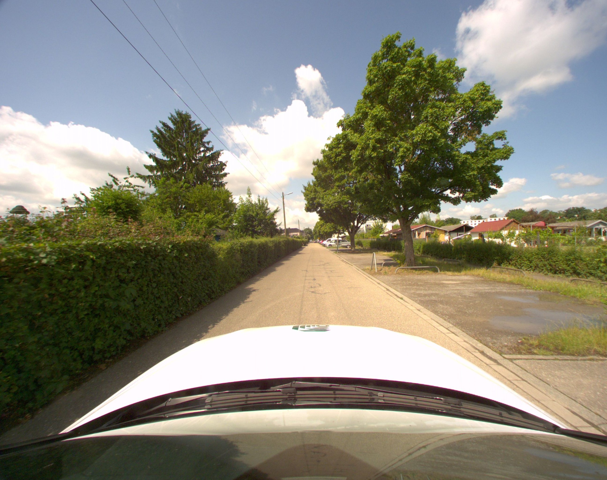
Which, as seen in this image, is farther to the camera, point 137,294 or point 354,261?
point 354,261

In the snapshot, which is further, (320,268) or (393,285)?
(320,268)

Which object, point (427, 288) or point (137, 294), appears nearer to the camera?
point (137, 294)

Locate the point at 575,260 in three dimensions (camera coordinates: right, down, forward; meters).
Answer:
(9.27, 0.74, 7.86)

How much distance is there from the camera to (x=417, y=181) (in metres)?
9.07

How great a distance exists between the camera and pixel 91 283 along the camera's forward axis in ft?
9.03

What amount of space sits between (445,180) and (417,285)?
5.36 m

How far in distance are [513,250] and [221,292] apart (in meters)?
12.9

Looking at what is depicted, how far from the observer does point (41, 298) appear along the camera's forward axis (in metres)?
2.32

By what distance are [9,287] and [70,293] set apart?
522 millimetres

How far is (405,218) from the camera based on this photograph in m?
10.2

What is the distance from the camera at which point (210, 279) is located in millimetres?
5847

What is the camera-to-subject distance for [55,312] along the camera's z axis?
2.43 metres

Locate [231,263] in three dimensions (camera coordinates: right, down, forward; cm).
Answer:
(-264, 84, 784)

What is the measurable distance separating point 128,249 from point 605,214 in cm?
4563

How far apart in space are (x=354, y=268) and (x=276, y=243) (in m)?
7.28

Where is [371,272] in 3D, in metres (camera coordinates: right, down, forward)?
(2.80, 1.48, 9.98)

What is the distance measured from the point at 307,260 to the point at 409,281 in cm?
903

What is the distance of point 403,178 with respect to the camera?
7.66 m

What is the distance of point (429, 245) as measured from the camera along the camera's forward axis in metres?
17.8

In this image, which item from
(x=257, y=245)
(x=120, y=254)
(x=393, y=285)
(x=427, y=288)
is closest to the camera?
(x=120, y=254)

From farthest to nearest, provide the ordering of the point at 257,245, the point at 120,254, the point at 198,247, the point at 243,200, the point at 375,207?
1. the point at 243,200
2. the point at 257,245
3. the point at 375,207
4. the point at 198,247
5. the point at 120,254

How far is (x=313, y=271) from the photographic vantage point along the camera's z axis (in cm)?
1110
